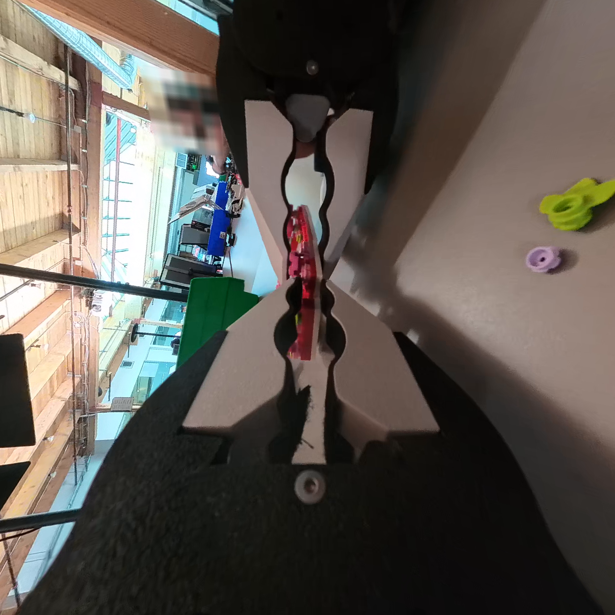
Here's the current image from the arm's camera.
Which is closer to the camera if you compare the spot at (290, 450) and the spot at (213, 184)?
[A] the spot at (290, 450) [B] the spot at (213, 184)
[A] the spot at (290, 450)
Which is closer to the camera if you compare the spot at (554, 514) and the spot at (41, 154)?
[A] the spot at (554, 514) [B] the spot at (41, 154)
[A] the spot at (554, 514)
camera to the spot at (349, 397) distance pls
[A] 0.131 m [B] 0.444 m [C] 0.071 m [D] 0.241 m
[C] 0.071 m
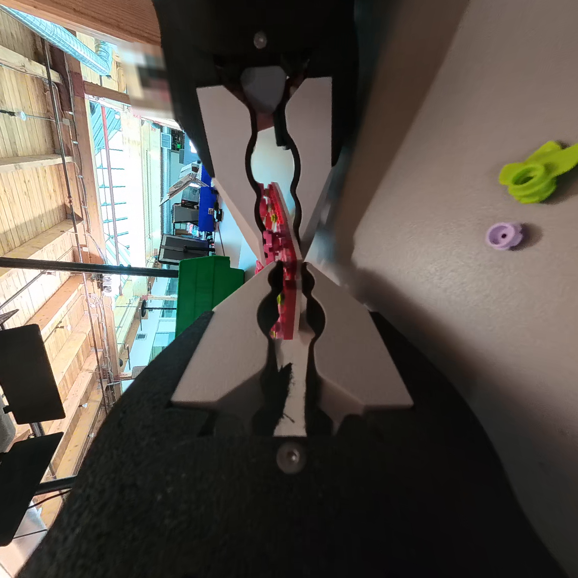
Which is closer to the camera if you compare the spot at (57, 415) and the spot at (208, 327)?
[A] the spot at (208, 327) [B] the spot at (57, 415)
[A] the spot at (208, 327)
Which is closer to the camera if you compare the spot at (516, 319) and the spot at (9, 391)?
[A] the spot at (9, 391) [B] the spot at (516, 319)
[B] the spot at (516, 319)
camera to the spot at (547, 9) distance pls
[A] 0.042 m [B] 0.063 m [C] 0.019 m [D] 0.029 m
[B] 0.063 m
